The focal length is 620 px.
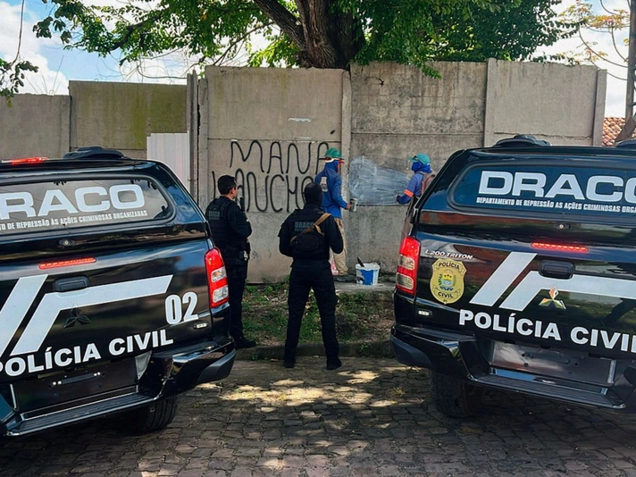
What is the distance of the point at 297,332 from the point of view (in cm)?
584

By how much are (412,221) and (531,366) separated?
1.18 meters

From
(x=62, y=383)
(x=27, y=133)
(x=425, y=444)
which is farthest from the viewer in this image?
(x=27, y=133)

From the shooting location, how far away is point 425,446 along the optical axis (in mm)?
3997

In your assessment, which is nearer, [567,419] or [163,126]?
[567,419]

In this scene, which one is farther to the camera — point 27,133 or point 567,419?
point 27,133

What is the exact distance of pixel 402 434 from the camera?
419 cm

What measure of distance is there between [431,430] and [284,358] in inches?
79.3

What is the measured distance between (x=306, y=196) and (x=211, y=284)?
7.00 ft

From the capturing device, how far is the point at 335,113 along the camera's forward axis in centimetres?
877

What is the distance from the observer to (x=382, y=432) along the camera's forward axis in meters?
4.22

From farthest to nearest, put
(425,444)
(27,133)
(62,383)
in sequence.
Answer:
(27,133) > (425,444) > (62,383)

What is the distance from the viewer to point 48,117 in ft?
28.8

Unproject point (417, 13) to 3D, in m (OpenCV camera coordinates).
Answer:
(1.33, -3.01, 8.38)

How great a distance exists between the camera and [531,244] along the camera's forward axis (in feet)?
12.2

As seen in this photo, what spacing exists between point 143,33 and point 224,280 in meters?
8.92

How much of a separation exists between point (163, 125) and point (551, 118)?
5.66m

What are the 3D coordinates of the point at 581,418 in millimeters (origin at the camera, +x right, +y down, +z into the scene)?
(1914, 1306, 4568)

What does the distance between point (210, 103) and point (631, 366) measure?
6.53 meters

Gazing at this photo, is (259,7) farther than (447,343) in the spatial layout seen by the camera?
Yes

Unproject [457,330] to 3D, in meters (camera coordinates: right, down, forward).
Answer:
(0.86, 0.57, 3.87)

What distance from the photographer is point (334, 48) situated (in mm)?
9215

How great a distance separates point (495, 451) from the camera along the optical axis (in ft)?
12.9
